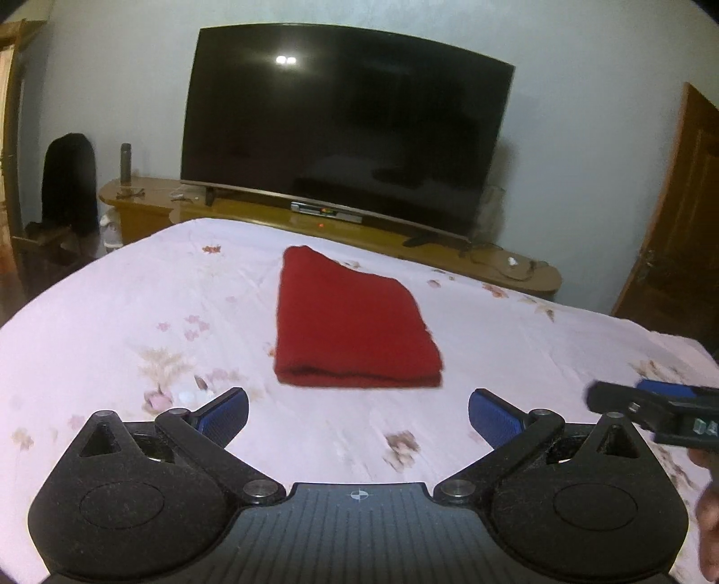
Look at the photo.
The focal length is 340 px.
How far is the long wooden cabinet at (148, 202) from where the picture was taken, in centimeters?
~115.5 centimeters.
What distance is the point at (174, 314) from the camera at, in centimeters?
~44.9 centimeters.
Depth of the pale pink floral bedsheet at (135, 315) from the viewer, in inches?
~16.6 inches.
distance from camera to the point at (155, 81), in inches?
~47.2 inches.
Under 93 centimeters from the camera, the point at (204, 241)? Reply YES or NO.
YES.
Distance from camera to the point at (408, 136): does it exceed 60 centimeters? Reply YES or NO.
YES.
